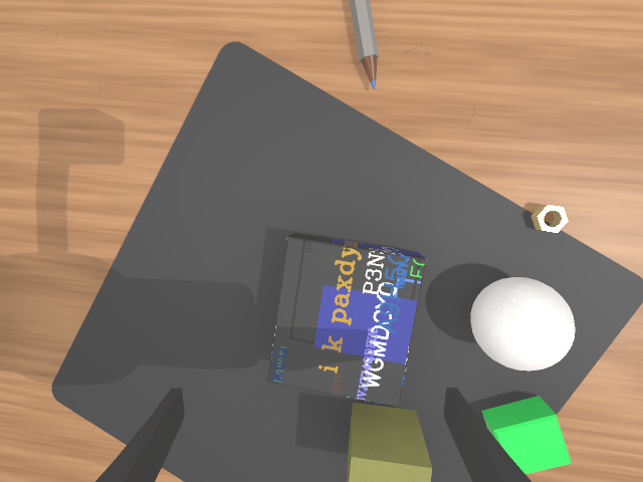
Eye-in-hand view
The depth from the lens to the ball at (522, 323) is 0.151 m.
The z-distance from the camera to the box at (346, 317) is 0.176 m.
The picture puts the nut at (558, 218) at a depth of 0.180 m.
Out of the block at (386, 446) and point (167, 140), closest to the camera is the block at (386, 446).
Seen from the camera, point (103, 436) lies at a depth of 0.226 m.
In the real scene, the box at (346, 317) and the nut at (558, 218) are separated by 0.117 m, point to point.
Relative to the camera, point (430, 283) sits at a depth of 0.194 m.
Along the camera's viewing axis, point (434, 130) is 0.187 m out.
